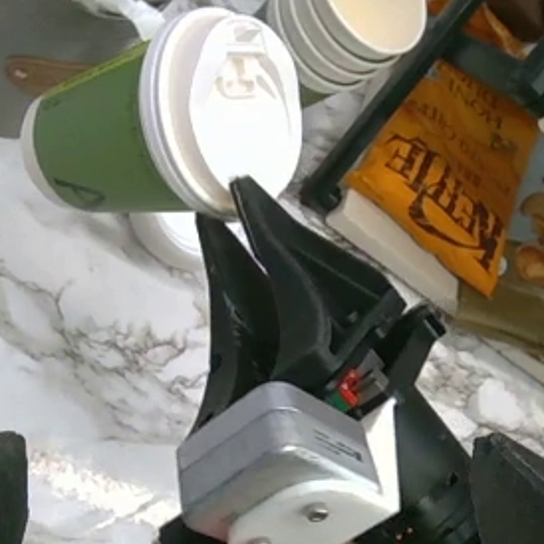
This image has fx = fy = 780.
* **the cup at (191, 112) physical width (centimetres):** 7.3
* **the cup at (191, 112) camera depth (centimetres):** 30.3
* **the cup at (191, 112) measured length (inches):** 5.1
